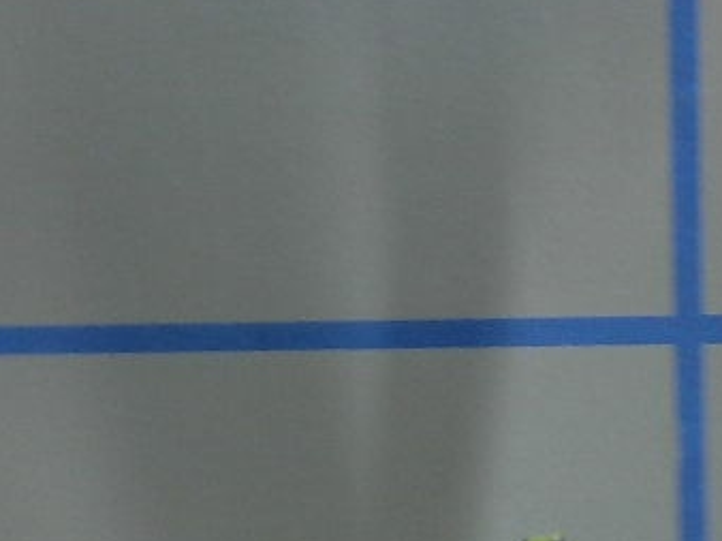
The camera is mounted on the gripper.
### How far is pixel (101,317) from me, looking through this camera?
~35.5 cm

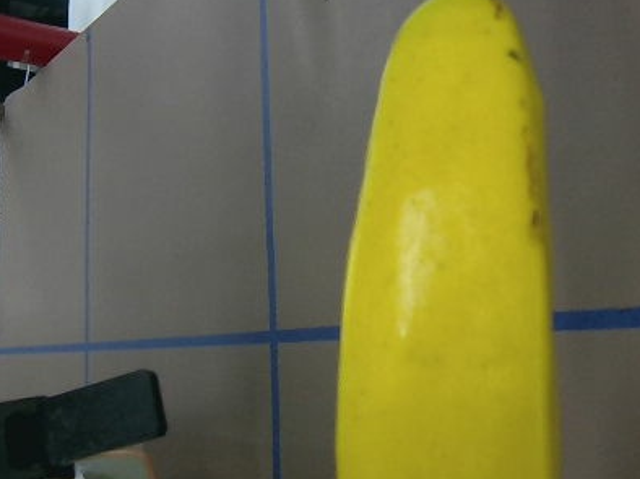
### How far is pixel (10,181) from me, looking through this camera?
~121.7 cm

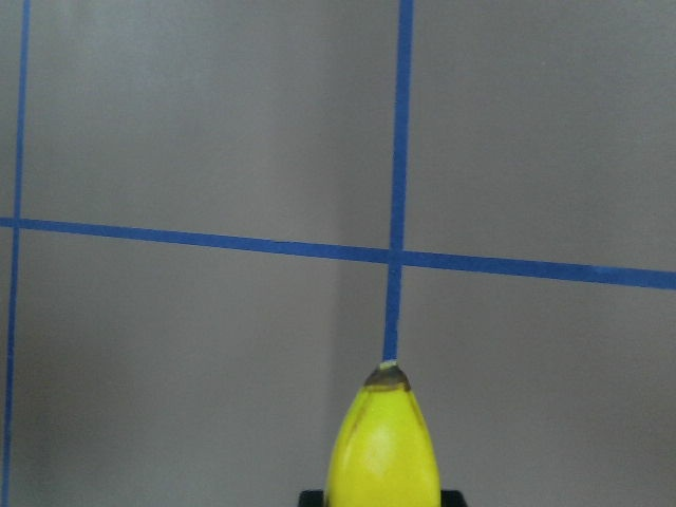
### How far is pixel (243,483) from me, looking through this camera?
~38.7 cm

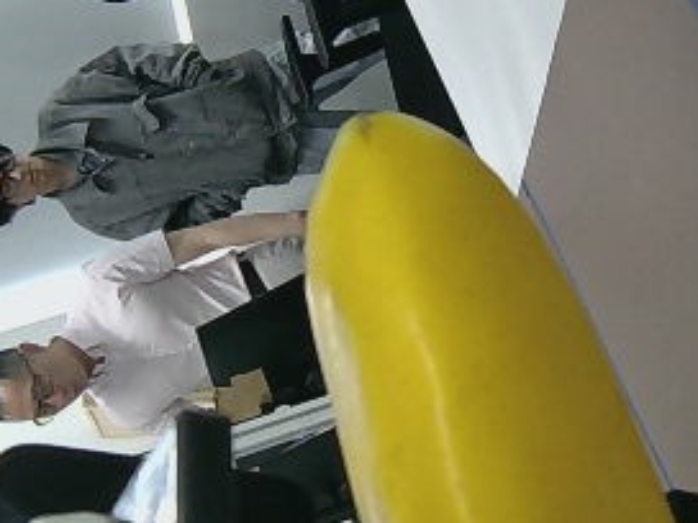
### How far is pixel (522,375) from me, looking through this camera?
~16.5 cm

